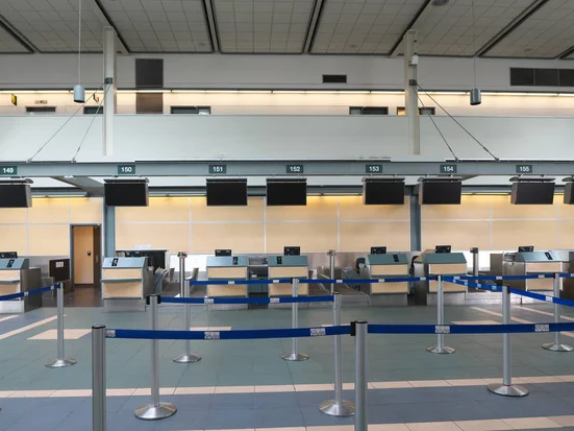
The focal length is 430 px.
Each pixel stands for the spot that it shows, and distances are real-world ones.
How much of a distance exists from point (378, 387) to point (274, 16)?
9.12m

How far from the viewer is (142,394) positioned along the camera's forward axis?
4.77m

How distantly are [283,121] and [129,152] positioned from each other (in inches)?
169

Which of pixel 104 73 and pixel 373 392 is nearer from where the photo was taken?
pixel 373 392

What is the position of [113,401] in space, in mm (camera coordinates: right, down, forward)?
(-1860, 1982, 4583)

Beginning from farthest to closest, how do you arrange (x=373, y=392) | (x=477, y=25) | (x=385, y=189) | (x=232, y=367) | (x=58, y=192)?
1. (x=58, y=192)
2. (x=477, y=25)
3. (x=385, y=189)
4. (x=232, y=367)
5. (x=373, y=392)

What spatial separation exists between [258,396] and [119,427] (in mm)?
1455

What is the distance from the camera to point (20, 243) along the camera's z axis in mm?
14032

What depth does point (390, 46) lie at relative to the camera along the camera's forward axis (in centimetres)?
1272

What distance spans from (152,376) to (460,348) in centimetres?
467

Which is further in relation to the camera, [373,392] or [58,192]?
[58,192]

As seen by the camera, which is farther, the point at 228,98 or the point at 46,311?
the point at 228,98

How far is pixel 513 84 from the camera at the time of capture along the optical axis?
1363cm

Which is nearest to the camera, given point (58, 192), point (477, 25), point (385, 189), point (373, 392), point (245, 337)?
point (245, 337)

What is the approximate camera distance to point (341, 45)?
1258 cm

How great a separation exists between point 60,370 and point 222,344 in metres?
2.38

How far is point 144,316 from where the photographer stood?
9421 mm

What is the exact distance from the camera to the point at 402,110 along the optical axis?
13.6m

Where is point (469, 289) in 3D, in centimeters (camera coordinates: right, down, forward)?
(489, 198, 1171)

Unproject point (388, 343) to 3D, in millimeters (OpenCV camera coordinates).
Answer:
(1620, 2057, 6977)

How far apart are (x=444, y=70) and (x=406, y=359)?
10227 millimetres

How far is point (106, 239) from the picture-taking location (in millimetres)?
14052

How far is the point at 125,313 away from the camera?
9.85m
